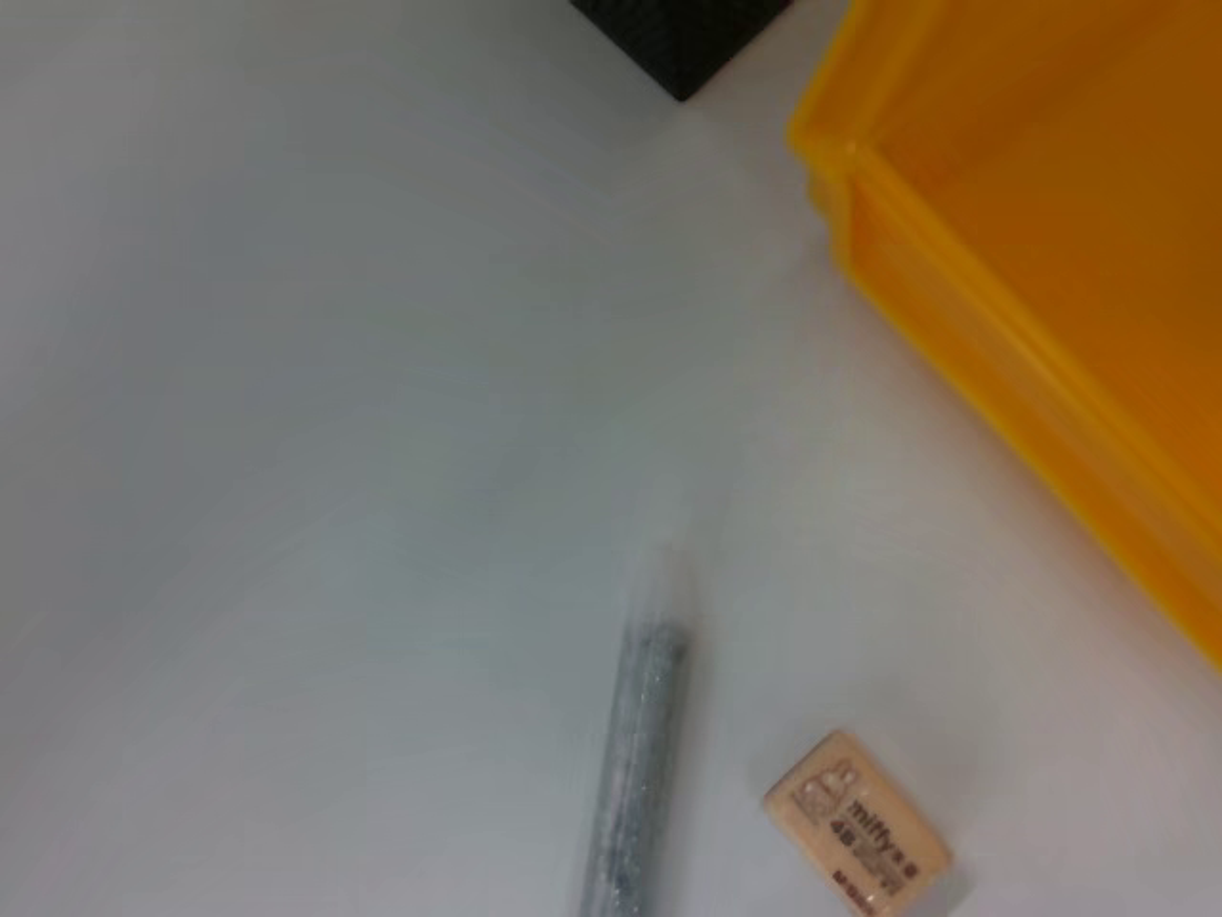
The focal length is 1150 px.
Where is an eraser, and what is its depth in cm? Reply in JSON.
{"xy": [860, 824], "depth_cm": 22.5}
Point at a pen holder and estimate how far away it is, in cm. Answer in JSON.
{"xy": [688, 41], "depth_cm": 24.9}
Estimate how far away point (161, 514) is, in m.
0.268
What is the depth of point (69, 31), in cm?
29.8
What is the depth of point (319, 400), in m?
0.269
